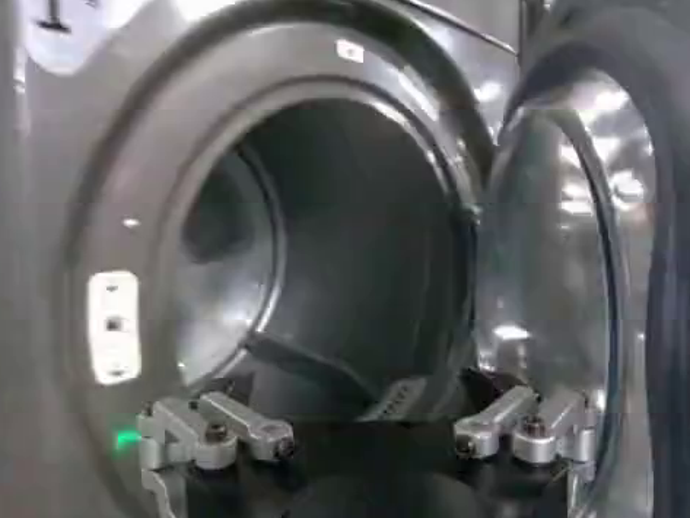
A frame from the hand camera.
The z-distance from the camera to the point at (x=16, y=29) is 31.3 centimeters.
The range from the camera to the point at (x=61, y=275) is 33.6 centimeters.
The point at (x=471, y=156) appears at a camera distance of 58.5 centimeters.
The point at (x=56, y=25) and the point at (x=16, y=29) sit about 2.4 centimeters from each other.
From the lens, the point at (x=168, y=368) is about 37.6 centimeters away.
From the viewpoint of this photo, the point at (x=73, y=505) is 34.1 centimeters away.
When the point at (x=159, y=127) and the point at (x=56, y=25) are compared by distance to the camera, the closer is the point at (x=56, y=25).
